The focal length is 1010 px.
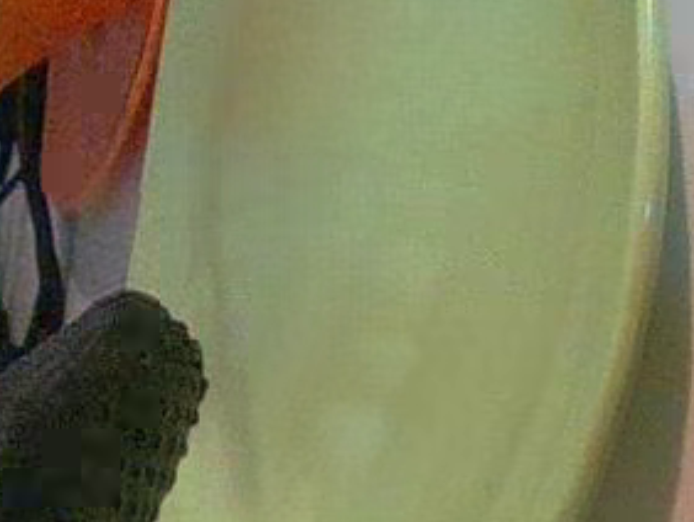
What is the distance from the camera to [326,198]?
0.213m

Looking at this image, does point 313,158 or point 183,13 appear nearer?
point 313,158

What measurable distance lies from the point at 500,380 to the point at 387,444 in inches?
1.57

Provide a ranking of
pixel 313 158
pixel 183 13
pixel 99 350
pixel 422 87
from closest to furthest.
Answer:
pixel 99 350 → pixel 422 87 → pixel 313 158 → pixel 183 13

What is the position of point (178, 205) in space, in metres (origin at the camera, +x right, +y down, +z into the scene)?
(-0.049, -0.016, 0.296)

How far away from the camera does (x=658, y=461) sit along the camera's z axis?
12.5 cm

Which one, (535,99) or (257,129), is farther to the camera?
(257,129)

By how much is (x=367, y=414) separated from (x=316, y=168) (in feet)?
0.190

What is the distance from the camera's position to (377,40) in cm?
19.3

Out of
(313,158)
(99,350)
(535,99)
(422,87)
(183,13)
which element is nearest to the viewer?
(99,350)

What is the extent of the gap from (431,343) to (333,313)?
0.133ft

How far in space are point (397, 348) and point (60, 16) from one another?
20.9 centimetres

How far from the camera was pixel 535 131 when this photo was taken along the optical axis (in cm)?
14.5

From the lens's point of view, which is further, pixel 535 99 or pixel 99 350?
pixel 535 99

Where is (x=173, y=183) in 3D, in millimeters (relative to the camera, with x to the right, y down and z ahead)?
(-51, -22, 297)

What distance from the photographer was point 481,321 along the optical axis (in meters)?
0.157

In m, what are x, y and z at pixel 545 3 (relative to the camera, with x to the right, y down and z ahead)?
(0.029, -0.037, 0.142)

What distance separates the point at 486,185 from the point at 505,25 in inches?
0.98

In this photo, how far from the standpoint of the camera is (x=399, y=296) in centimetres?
18.1

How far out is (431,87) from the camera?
0.571 feet

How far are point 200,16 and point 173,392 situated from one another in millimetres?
195

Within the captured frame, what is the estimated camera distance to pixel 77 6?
1.106 feet

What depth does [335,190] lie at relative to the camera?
209 millimetres
